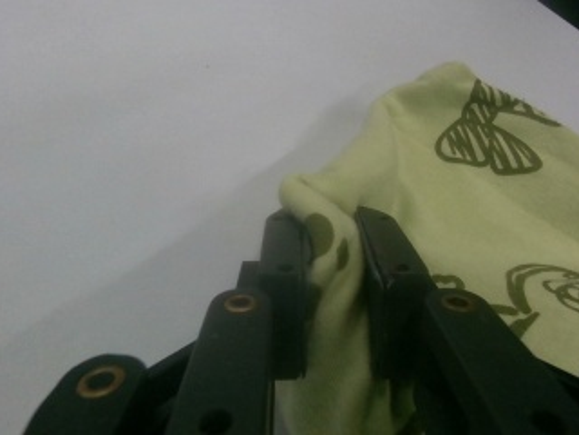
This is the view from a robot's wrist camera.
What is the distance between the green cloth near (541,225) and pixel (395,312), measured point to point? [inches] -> approx. 4.5 inches
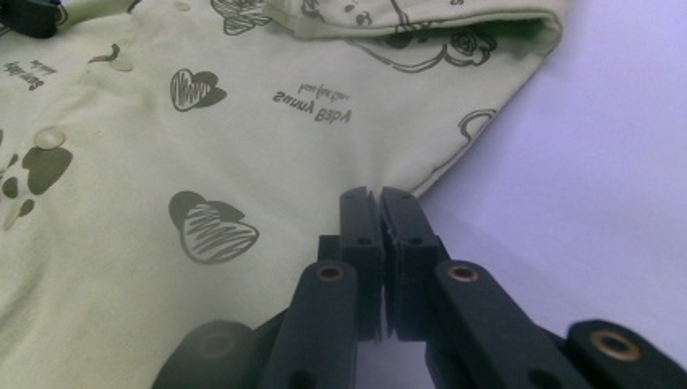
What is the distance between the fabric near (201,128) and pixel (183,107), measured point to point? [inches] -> approx. 0.8 inches
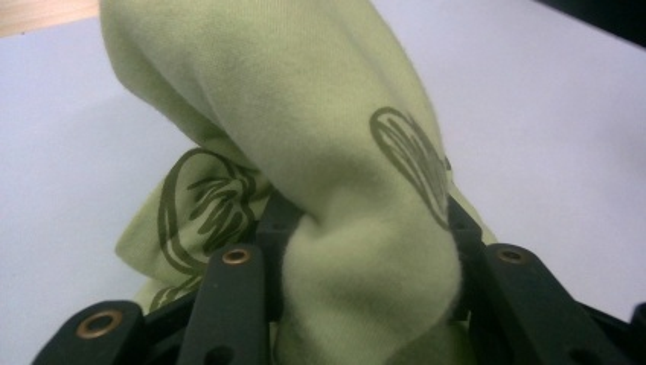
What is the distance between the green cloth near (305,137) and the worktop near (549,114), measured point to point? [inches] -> approx. 8.9 inches
